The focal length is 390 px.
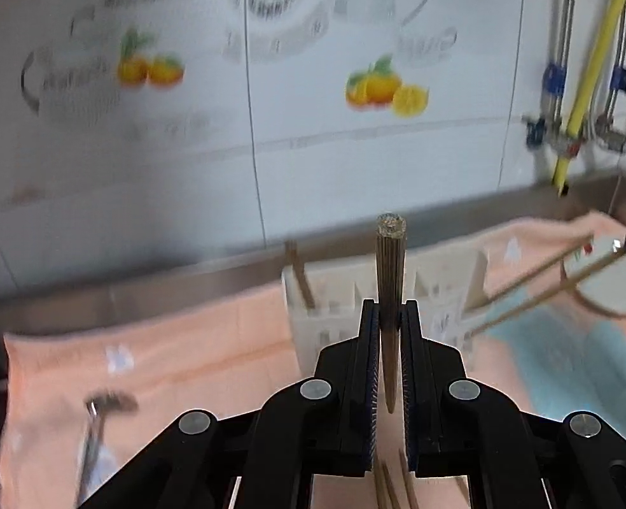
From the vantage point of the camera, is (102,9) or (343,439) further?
(102,9)

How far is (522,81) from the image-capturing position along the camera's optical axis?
1.368 ft

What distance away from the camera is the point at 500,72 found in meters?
0.403

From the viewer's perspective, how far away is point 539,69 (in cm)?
41.2

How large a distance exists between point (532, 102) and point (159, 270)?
0.515m

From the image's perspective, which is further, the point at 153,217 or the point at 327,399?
the point at 153,217

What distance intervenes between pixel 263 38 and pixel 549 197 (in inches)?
18.53

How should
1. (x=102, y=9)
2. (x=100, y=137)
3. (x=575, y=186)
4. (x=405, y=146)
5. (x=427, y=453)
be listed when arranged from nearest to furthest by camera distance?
1. (x=427, y=453)
2. (x=102, y=9)
3. (x=100, y=137)
4. (x=405, y=146)
5. (x=575, y=186)

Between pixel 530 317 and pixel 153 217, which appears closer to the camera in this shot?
pixel 153 217

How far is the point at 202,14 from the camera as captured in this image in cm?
29.5

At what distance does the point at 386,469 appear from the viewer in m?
0.325

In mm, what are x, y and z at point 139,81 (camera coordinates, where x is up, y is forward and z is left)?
(151, 313, 168)

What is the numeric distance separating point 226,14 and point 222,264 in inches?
9.85

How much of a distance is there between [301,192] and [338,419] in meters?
0.363

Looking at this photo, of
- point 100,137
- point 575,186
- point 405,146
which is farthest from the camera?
point 575,186

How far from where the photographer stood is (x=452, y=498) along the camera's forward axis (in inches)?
11.46

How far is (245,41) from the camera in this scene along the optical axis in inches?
12.64

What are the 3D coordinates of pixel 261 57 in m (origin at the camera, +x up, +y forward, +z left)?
(0.181, 0.333, 0.055)

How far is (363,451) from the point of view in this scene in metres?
0.071

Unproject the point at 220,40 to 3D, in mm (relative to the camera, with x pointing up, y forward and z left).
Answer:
(189, 314, 93)

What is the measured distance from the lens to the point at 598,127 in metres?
0.458

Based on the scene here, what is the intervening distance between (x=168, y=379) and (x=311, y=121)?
0.328m

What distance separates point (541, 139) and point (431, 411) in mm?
519
